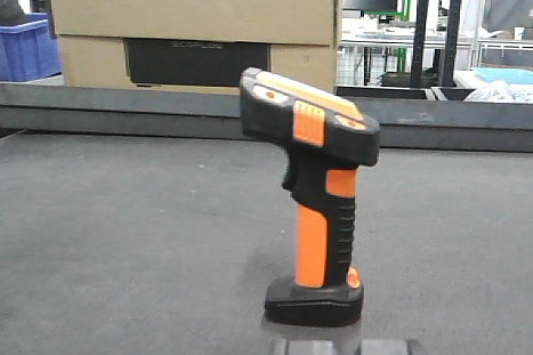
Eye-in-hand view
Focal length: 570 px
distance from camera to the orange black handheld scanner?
I'd say 14.9 inches.
